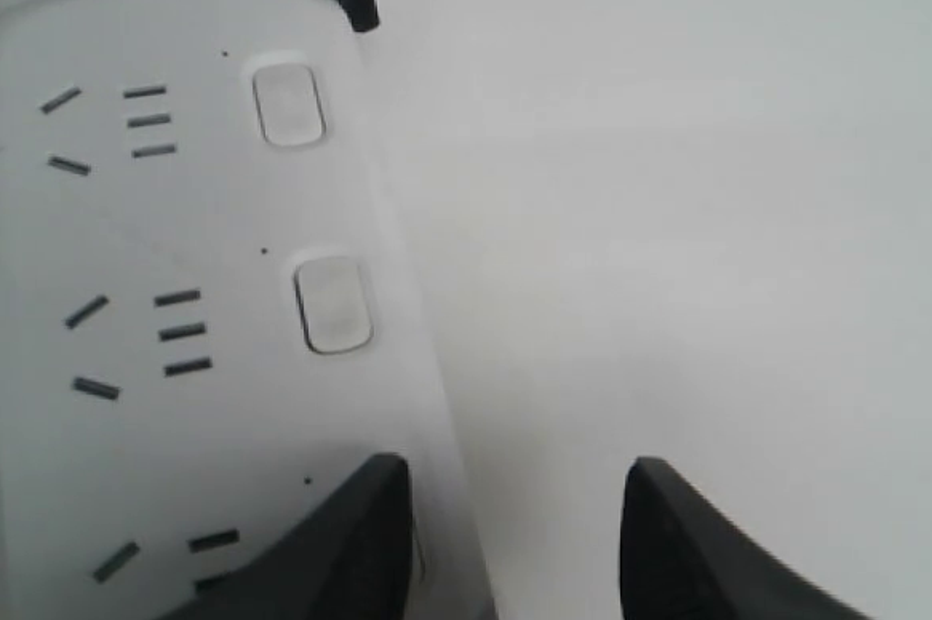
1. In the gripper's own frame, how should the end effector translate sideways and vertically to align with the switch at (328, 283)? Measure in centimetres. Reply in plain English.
The in-plane displacement from the gripper axis to the switch at (328, 283) amounts to 3.4 centimetres left and 3.2 centimetres up.
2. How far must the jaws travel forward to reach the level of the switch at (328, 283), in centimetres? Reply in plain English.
The along-axis distance from the fingertips to the switch at (328, 283) works out to 3.7 centimetres.
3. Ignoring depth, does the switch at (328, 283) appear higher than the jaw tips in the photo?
Yes.
